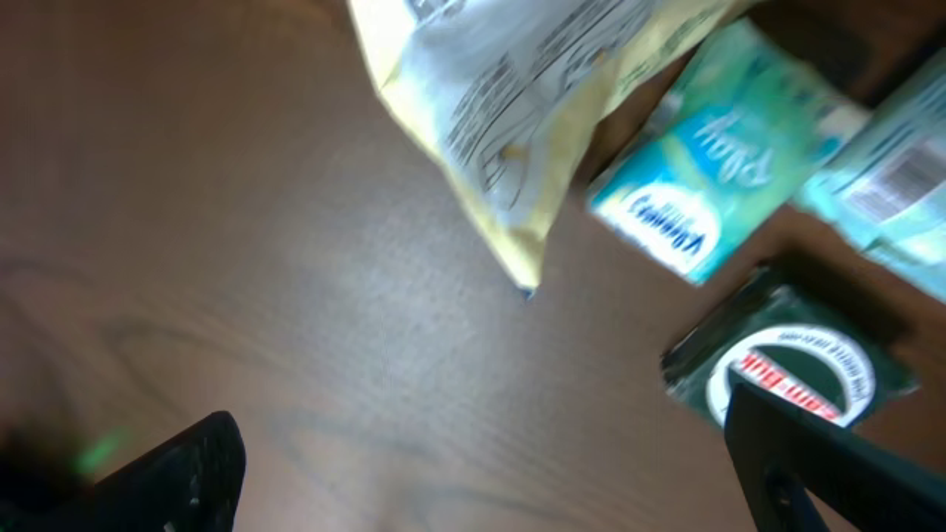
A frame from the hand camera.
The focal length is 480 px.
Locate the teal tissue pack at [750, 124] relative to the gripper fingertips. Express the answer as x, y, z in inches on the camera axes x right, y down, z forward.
[3.4, -3.1, 2.0]

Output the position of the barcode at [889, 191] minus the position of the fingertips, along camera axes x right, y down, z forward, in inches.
[5.3, -2.3, 2.2]

